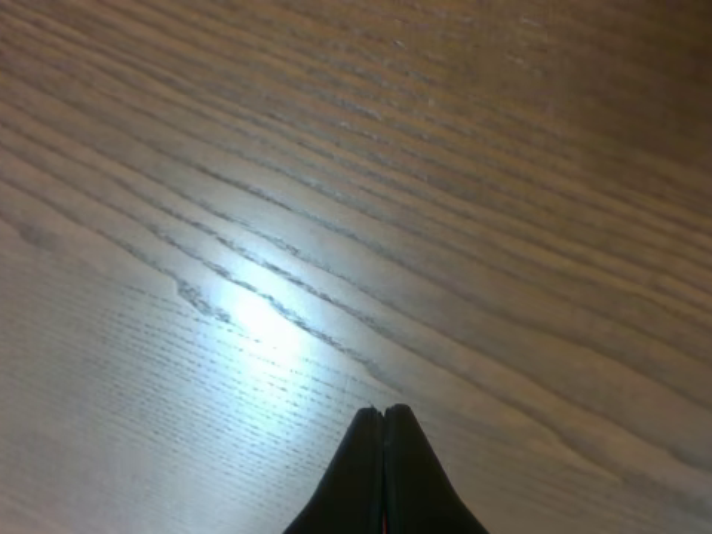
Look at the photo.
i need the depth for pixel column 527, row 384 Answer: 0.196 m
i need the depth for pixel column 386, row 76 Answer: 0.171 m
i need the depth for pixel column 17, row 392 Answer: 0.261 m
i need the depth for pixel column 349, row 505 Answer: 0.059 m
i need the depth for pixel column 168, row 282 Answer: 0.219 m
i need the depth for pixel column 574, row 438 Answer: 0.199 m
